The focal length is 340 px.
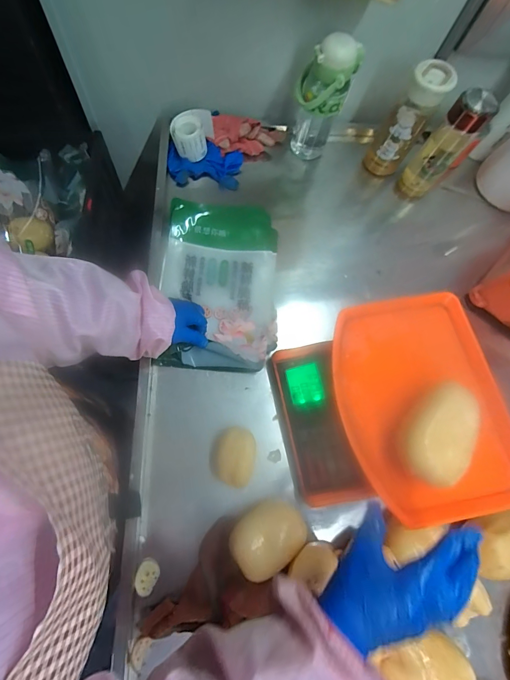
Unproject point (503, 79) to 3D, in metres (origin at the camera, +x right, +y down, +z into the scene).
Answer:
(0.484, -0.523, 0.682)

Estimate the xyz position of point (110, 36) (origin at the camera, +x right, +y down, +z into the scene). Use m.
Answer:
(-0.382, -0.794, 0.777)

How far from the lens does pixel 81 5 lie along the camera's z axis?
676 millimetres

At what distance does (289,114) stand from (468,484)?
0.748m

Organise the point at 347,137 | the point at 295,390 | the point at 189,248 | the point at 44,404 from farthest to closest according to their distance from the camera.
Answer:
the point at 347,137 > the point at 189,248 > the point at 295,390 > the point at 44,404

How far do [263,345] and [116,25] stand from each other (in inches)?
34.04

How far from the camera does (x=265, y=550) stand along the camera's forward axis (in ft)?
1.510

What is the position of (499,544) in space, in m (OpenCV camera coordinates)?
(0.326, 0.273, 0.520)

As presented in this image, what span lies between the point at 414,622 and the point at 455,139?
2.245ft

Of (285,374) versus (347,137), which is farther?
(347,137)

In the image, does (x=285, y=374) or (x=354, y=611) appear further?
(x=285, y=374)

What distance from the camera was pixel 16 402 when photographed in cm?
23.2

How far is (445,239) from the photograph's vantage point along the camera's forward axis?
0.893 m

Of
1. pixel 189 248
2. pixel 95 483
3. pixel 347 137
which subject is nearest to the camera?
pixel 95 483

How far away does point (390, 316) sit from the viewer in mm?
518

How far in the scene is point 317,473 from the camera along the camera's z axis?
51.9cm

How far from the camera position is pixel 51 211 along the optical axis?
0.605 metres

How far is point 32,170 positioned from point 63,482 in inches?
24.49

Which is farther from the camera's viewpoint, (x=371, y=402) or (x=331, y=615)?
(x=371, y=402)

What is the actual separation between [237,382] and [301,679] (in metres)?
0.359

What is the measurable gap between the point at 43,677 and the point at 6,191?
724 mm

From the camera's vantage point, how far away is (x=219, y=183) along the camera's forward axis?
2.251 ft

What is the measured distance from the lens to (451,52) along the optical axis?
615mm
